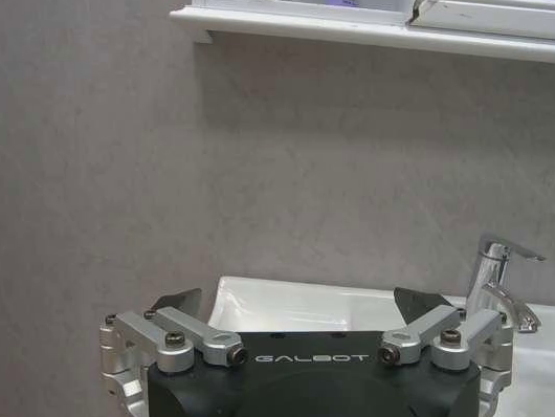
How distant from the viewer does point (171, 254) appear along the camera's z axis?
0.678 meters

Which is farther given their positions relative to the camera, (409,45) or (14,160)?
(14,160)

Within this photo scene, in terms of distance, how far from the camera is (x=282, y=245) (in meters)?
0.670

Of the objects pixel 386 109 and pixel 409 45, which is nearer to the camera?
pixel 409 45

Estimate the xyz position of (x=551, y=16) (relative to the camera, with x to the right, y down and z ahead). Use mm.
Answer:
(334, -234, 494)

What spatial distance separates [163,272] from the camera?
2.246 ft

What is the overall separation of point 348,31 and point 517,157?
1.141 feet

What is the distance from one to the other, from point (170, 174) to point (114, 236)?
0.460 ft

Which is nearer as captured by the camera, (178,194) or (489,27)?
(489,27)

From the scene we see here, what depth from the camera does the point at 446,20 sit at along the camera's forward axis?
0.498 meters

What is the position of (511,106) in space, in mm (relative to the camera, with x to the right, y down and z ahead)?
(357, -156, 623)

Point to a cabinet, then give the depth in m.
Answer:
(380, 23), 0.508 m

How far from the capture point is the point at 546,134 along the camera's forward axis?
2.065ft

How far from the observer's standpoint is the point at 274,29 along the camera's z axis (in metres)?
0.504

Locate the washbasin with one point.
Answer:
(296,306)

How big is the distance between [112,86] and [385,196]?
18.02 inches

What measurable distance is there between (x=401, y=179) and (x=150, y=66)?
42.5cm

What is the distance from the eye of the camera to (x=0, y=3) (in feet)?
2.007

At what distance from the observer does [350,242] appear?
0.667 meters
